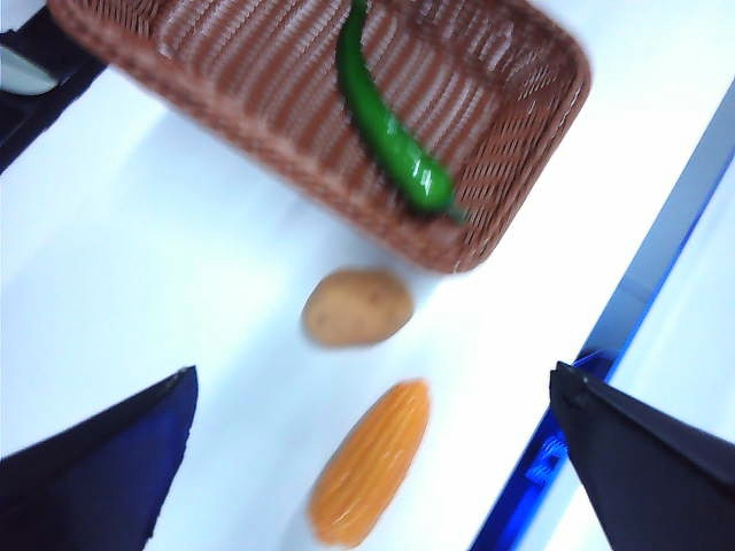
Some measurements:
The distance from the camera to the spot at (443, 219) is forty-two centimetres.
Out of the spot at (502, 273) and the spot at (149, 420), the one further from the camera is the spot at (502, 273).
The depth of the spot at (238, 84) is forty-three centimetres.
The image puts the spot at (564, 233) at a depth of forty-five centimetres.
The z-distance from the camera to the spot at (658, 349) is forty-two centimetres.
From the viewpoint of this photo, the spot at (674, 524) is seven centimetres away.
